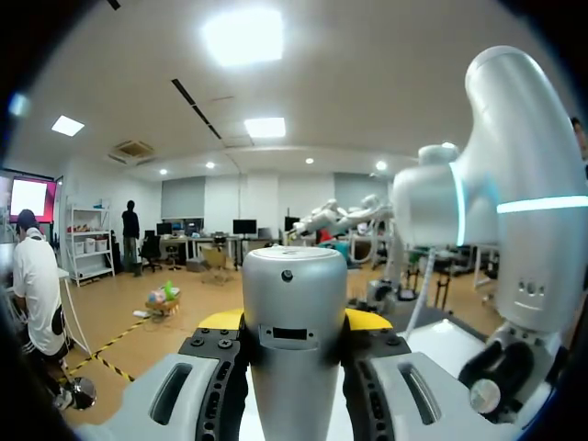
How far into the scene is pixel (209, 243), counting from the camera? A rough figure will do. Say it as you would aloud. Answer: Four hundred forty-four centimetres
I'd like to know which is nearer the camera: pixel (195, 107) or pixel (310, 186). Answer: Pixel (195, 107)
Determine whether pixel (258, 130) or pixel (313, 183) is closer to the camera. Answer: Pixel (258, 130)
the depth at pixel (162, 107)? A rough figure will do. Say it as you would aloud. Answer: One hundred seventy-two centimetres
